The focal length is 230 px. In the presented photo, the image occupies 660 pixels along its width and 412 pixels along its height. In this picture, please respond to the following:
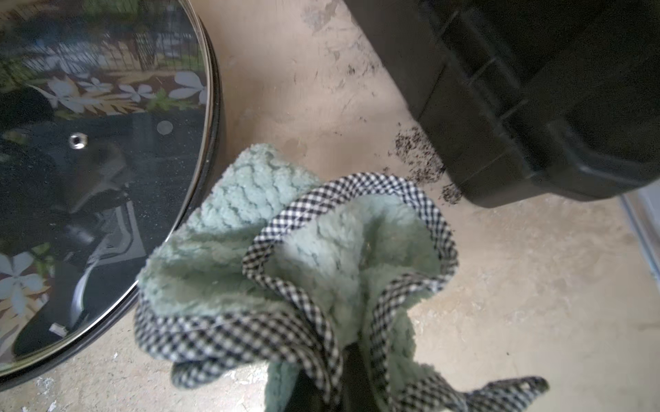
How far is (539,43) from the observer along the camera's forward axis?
0.102m

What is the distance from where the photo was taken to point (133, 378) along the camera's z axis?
20.4cm

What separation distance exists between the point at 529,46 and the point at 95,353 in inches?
14.86

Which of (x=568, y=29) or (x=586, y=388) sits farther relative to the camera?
(x=586, y=388)

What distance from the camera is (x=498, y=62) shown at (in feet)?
0.378

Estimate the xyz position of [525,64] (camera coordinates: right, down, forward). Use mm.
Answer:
(94, -63, 110)

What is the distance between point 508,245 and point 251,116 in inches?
10.82

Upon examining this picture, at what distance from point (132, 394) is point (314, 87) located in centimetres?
32.0

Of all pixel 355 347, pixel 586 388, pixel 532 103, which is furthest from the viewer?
pixel 586 388

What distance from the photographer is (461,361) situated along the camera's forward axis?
0.618 feet

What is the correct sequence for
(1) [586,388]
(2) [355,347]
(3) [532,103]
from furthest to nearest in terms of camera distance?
(1) [586,388]
(3) [532,103]
(2) [355,347]

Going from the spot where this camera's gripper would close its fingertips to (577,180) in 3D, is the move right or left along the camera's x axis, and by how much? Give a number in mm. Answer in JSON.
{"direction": "right", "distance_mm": 114}

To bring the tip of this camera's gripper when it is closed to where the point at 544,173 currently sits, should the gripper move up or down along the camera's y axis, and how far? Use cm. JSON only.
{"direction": "up", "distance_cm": 6.5}

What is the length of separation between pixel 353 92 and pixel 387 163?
8.3cm

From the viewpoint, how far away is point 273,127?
24.6cm

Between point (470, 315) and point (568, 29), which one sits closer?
point (568, 29)

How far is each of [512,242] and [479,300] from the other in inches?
2.23

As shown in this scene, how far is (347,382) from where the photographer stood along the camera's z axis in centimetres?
6.4

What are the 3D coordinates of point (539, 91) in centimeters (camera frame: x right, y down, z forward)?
(9.4, -4.8, 10.3)

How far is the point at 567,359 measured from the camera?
0.184 meters

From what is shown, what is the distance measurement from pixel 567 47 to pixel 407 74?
132 mm

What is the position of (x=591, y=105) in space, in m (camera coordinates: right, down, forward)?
(0.106, -0.038, 0.093)

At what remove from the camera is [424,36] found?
0.527 feet

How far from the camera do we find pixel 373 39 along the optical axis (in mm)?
245

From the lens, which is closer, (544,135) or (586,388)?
(544,135)

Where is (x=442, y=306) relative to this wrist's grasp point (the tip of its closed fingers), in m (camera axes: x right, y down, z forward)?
(0.097, 0.030, 0.103)

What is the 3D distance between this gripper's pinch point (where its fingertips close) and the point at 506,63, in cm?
14.7
